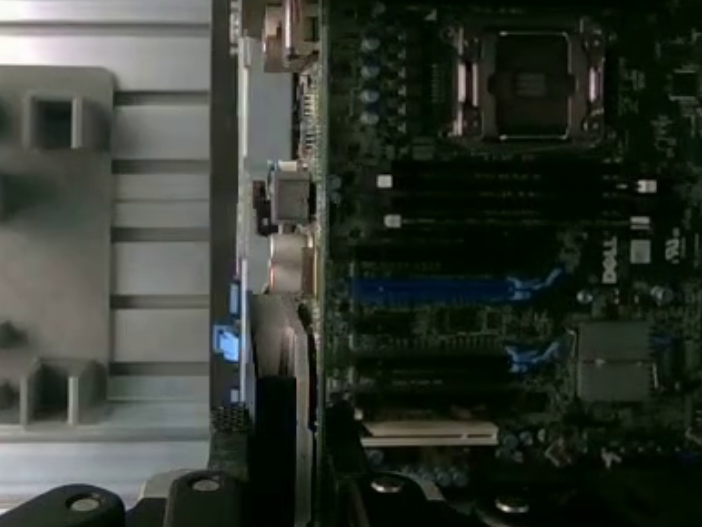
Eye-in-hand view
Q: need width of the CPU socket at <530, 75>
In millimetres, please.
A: 84 millimetres
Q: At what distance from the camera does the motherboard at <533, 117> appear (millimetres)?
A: 404 millimetres, roughly.
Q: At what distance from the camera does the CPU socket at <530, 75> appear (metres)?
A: Roughly 0.403 metres from the viewpoint.
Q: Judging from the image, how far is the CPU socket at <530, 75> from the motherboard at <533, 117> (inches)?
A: My estimate is 0.9 inches.
